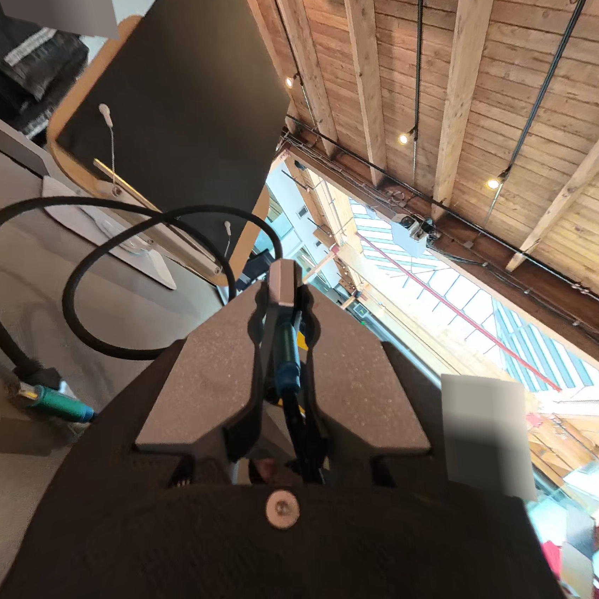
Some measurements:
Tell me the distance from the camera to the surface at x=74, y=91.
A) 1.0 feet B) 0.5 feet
A
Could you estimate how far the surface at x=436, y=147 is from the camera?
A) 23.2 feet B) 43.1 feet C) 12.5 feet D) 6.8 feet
C
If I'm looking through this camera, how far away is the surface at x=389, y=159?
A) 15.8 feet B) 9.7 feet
A
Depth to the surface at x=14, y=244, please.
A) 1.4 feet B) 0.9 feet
B
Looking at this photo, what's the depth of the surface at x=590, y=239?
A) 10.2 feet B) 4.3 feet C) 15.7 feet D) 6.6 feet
A
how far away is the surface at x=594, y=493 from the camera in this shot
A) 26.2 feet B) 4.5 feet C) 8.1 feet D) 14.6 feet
D
